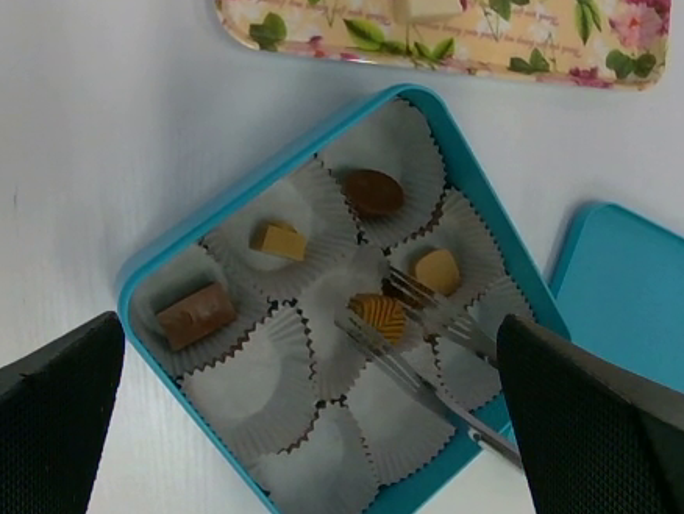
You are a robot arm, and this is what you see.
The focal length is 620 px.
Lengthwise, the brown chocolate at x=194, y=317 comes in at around 3.5 centimetres.
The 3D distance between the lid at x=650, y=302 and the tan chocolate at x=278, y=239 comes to 28.3 centimetres.
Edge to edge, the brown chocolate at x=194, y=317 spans 2.3 centimetres.
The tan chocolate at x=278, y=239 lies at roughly 31.0 centimetres from the camera.
